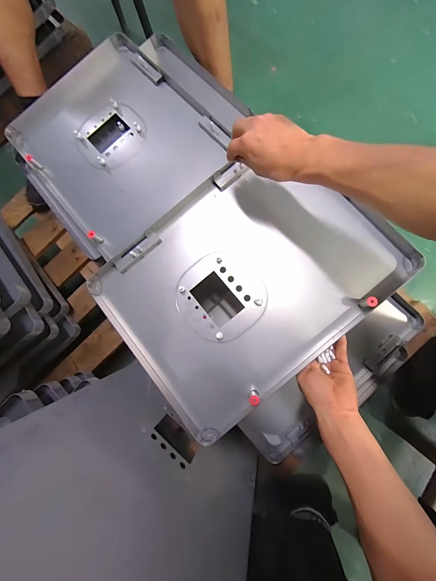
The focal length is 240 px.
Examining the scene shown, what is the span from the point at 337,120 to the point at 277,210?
0.586 m

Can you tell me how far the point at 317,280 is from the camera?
425 mm

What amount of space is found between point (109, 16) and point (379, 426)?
1.870 m

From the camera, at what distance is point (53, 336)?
610mm

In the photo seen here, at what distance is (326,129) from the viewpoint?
808 mm

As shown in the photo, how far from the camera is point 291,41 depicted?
842mm

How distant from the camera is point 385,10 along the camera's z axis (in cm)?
87.6

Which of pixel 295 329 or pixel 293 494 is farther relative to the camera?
pixel 293 494

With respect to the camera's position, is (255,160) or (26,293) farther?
(26,293)

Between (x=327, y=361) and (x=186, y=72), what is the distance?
29.19 inches

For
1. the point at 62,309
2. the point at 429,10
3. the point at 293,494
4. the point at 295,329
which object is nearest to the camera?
the point at 295,329

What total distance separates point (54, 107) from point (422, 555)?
92.9cm

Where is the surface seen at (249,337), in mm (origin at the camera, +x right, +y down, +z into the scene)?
(54, 81, 418)

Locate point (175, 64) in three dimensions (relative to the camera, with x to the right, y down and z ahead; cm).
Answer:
(-10.7, -56.8, 62.1)

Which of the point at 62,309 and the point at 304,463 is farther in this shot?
the point at 62,309

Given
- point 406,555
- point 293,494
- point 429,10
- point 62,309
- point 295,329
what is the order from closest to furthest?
point 406,555, point 295,329, point 293,494, point 62,309, point 429,10

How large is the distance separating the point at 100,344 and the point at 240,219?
493mm

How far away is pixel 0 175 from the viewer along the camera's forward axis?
977 mm

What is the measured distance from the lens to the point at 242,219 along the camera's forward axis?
1.517ft

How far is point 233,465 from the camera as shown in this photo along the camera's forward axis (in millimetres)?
467

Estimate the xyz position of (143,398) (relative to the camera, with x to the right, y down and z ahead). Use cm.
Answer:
(-14.0, 20.5, 46.2)

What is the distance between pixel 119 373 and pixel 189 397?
0.181 metres

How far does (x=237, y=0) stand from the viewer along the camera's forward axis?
911mm
